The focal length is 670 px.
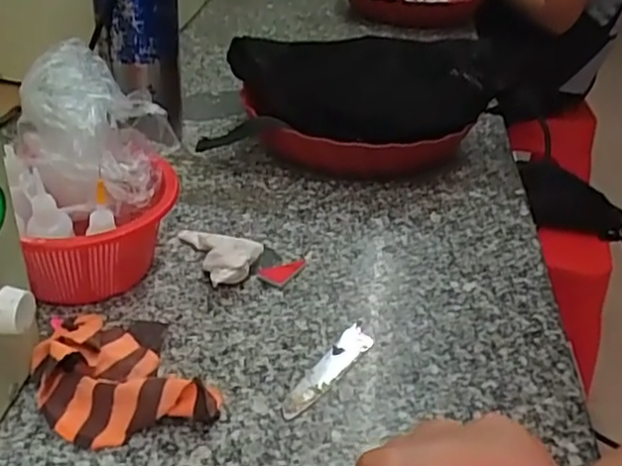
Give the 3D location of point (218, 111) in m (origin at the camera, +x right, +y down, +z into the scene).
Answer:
(-0.110, -0.145, 0.797)

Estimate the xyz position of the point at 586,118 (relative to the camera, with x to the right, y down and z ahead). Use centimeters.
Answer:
(58.0, -24.2, 145.8)

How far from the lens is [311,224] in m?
0.60

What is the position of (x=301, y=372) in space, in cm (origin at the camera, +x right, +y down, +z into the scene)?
(-0.7, 9.2, 44.6)

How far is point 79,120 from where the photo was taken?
17.83 inches

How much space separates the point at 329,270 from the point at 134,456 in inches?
8.78

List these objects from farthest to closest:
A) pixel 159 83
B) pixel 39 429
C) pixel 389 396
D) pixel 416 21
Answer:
pixel 416 21
pixel 159 83
pixel 389 396
pixel 39 429

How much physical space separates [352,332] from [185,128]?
1.226 ft

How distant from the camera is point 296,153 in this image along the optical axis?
2.190 ft

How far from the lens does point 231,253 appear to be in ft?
1.72

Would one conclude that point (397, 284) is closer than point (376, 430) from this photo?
No

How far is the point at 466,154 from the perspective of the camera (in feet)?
2.40

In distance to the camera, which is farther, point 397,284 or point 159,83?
point 159,83

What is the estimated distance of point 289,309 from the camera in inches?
19.69

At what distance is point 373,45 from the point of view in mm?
699

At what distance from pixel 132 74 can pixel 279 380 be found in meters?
0.37

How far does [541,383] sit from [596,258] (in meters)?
0.69

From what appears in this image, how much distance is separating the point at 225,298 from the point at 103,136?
0.486ft

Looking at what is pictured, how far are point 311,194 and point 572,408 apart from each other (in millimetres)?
302

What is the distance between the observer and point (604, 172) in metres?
1.51

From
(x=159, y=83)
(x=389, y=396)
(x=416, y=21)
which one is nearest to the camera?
(x=389, y=396)

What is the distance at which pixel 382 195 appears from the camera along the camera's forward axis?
650mm

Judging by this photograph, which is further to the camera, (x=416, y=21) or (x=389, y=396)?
(x=416, y=21)
